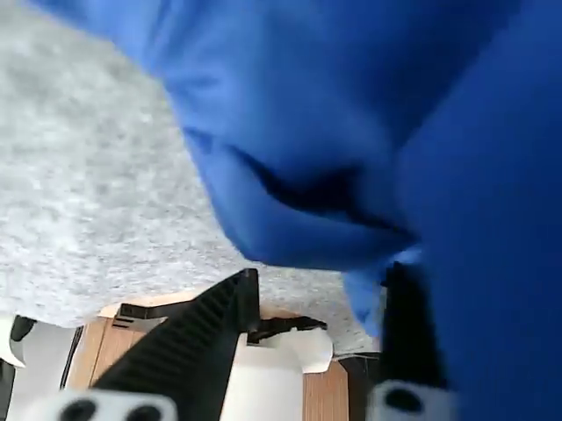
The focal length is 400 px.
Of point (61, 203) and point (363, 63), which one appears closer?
point (363, 63)

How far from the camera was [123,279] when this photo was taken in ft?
0.58

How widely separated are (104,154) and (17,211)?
0.165 feet

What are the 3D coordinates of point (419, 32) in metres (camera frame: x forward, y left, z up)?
(0.064, -0.023, 0.028)

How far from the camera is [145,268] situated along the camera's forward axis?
0.536 feet

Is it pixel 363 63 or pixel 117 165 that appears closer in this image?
pixel 363 63

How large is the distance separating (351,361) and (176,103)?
0.26 m

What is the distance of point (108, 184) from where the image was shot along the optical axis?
0.358 ft

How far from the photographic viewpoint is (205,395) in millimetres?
87

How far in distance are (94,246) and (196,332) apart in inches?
2.70

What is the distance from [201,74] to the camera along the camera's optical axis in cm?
7.3

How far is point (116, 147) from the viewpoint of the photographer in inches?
3.74

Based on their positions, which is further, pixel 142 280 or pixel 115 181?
pixel 142 280

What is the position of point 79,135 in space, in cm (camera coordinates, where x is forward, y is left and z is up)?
(9.2, 4.4, 1.7)

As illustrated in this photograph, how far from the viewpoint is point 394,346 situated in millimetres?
84

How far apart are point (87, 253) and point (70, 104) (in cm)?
8.5

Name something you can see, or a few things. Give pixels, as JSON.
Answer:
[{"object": "wooden board", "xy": [97, 352]}]

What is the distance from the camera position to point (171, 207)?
0.12 meters
